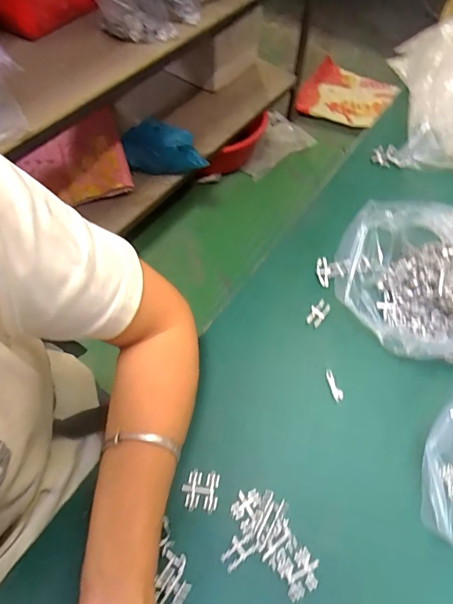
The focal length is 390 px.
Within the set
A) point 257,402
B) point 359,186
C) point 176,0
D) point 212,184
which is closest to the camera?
point 257,402

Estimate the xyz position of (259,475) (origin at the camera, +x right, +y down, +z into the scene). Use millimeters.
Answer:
(28, 150, 337)

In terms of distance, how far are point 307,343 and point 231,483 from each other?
153mm

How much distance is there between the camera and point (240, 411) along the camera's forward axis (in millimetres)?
366

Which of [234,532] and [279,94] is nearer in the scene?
[234,532]

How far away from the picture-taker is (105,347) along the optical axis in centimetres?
84.9

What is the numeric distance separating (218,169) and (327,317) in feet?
3.779

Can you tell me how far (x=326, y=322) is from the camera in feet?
1.355

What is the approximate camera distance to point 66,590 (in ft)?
0.946

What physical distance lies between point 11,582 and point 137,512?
119mm

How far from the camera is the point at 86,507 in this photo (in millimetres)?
314

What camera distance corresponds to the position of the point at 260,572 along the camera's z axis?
30.1 centimetres

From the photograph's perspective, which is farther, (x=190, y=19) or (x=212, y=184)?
(x=212, y=184)

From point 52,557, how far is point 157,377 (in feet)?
0.506

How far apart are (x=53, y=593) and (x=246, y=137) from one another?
1.298 m

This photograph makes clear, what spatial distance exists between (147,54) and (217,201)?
0.610 metres

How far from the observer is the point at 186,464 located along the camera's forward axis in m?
0.336

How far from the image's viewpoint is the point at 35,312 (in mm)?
239

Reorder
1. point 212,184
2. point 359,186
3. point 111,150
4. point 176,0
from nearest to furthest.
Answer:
point 359,186, point 176,0, point 111,150, point 212,184

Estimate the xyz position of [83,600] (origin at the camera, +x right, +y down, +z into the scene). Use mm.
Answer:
(-93, 193, 253)

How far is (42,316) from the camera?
244 mm

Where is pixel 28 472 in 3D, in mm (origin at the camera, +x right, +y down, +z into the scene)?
(-161, 139, 318)

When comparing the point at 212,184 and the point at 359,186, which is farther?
the point at 212,184
